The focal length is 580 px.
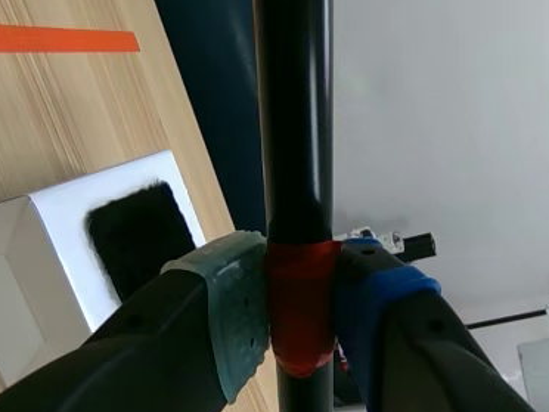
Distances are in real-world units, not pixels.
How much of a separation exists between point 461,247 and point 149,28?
167.3 cm

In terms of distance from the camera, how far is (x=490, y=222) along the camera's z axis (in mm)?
1925

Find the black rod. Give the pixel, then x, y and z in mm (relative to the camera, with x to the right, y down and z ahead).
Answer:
(291, 67), at (3, -22, 94)

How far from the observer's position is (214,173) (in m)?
0.684

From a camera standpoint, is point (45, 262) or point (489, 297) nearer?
point (45, 262)

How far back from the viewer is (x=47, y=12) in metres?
0.497

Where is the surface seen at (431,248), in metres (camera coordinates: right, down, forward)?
(0.524, 0.142, 1.880)

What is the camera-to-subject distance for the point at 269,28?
0.304 feet

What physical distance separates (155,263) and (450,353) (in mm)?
353

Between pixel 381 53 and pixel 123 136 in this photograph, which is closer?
pixel 123 136

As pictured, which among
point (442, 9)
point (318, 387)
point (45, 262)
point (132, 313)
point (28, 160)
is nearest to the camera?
point (132, 313)

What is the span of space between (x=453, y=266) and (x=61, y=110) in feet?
6.247

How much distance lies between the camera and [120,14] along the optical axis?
589 millimetres

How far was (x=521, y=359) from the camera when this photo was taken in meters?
2.346

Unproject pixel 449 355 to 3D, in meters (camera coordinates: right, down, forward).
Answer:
(0.023, 0.020, 0.074)

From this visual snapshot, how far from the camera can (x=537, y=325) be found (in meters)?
2.298

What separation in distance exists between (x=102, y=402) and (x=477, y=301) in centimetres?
247.0

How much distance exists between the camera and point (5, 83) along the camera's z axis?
43.8 centimetres
